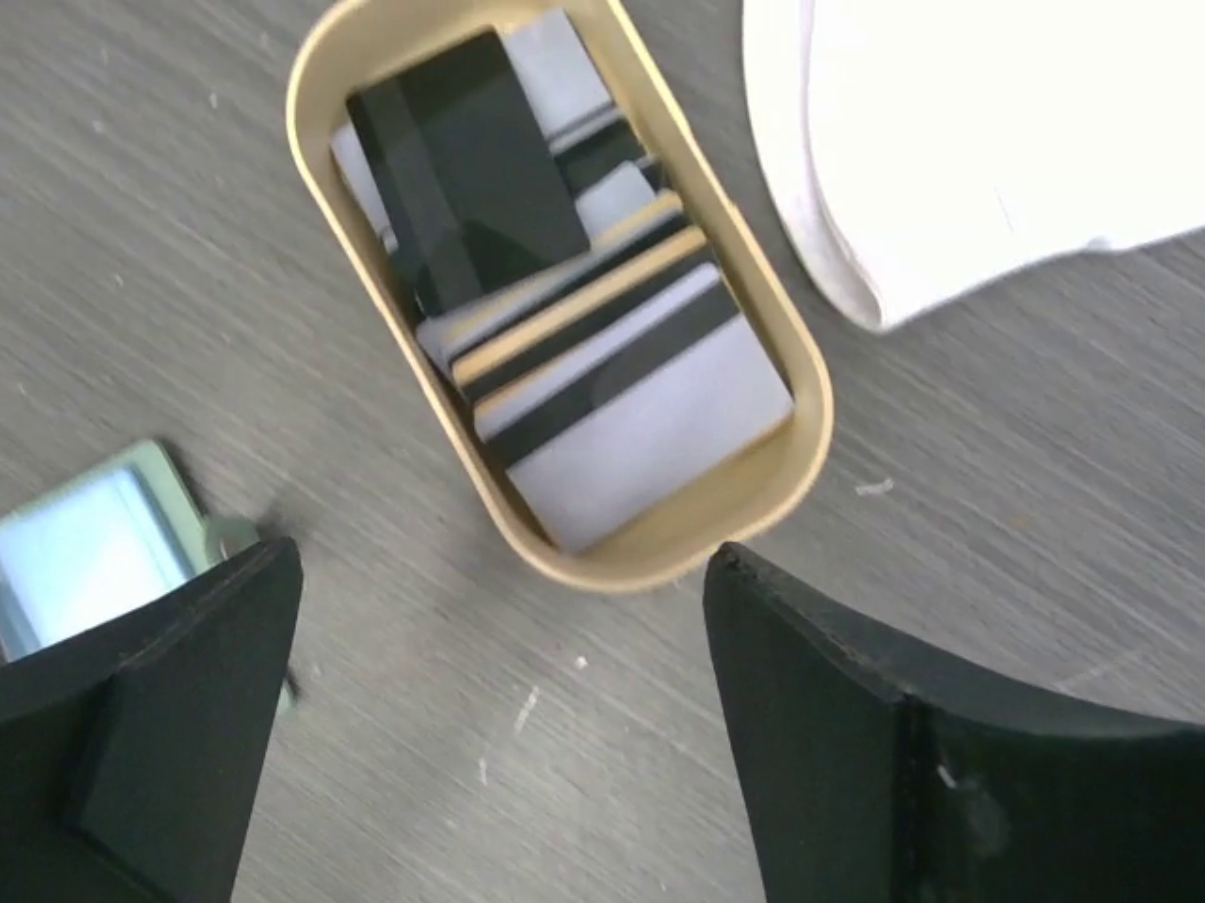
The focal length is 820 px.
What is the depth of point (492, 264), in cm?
24.4
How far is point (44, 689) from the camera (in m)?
0.08
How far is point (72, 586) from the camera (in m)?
0.28
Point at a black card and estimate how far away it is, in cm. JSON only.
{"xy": [469, 179], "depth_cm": 24.9}
